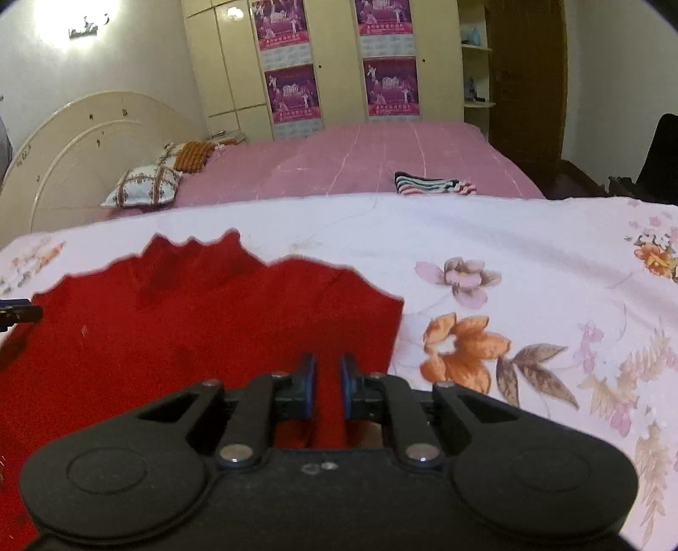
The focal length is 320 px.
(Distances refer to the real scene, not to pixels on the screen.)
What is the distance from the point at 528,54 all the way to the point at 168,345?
332.7 cm

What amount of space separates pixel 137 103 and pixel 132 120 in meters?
0.135

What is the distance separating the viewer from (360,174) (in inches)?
39.64

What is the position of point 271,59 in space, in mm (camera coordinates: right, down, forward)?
(-459, -1777, 1931)

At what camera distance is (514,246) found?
0.233m

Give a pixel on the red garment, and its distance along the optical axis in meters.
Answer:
(190,321), 0.212 meters

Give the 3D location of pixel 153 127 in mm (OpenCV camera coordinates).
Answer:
(-1183, -1073, 1650)

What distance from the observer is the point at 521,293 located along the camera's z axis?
0.194m

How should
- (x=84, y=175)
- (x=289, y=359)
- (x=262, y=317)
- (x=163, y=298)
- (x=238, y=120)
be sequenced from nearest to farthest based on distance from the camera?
1. (x=289, y=359)
2. (x=262, y=317)
3. (x=163, y=298)
4. (x=84, y=175)
5. (x=238, y=120)

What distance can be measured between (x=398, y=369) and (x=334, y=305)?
6.0 cm

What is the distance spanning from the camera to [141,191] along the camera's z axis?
1.221 meters

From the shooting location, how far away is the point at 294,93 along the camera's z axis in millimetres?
2119

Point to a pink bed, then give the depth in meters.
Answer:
[360,162], 1.109 meters

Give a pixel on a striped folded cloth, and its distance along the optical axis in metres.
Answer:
[431,184], 0.878 metres

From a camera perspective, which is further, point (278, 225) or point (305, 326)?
point (278, 225)

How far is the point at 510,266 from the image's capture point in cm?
21.5

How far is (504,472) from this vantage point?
4.7cm

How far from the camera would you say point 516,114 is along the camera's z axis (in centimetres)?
226.8

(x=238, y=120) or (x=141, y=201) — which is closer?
(x=141, y=201)

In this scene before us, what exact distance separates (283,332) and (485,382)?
122 mm
